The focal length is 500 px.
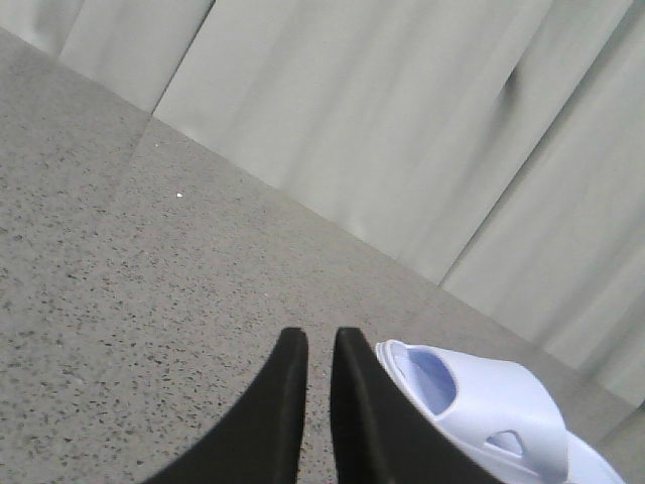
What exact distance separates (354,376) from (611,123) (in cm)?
67.3

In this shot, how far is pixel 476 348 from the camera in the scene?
1.829 ft

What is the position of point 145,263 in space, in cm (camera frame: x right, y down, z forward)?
(-11.3, 2.7, 31.8)

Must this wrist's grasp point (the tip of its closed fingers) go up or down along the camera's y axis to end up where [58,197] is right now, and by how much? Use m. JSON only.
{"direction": "up", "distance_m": 0.049}

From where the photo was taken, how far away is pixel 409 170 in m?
0.65

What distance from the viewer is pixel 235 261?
39.5 centimetres

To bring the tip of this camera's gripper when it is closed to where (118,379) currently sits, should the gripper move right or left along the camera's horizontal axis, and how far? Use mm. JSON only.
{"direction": "left", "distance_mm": 92}

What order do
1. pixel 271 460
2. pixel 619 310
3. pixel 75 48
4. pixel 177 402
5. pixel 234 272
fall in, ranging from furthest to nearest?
pixel 619 310, pixel 75 48, pixel 234 272, pixel 177 402, pixel 271 460

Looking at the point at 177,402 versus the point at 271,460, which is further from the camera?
the point at 177,402

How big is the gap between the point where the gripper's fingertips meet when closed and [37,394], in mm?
141

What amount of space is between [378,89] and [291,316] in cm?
35.8

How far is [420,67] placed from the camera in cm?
61.3

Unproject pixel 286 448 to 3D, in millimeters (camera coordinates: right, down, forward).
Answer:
(-5, 31, 68)

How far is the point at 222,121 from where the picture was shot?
616mm

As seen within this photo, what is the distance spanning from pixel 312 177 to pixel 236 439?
0.59m

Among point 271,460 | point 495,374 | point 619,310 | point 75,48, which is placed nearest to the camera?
point 271,460

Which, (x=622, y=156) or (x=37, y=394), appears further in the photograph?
(x=622, y=156)

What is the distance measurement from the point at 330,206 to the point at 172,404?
0.46 m

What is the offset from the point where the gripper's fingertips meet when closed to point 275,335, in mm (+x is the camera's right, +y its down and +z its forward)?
(-32, 43, 218)

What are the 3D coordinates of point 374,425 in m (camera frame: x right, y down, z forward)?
(0.008, 0.031, 0.075)

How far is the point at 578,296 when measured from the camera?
720mm

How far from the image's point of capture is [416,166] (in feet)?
2.13

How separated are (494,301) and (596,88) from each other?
0.31 m

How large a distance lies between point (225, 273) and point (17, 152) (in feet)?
0.54

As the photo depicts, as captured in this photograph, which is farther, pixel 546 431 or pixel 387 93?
pixel 387 93

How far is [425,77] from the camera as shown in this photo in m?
0.62

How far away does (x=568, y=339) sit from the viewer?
737mm
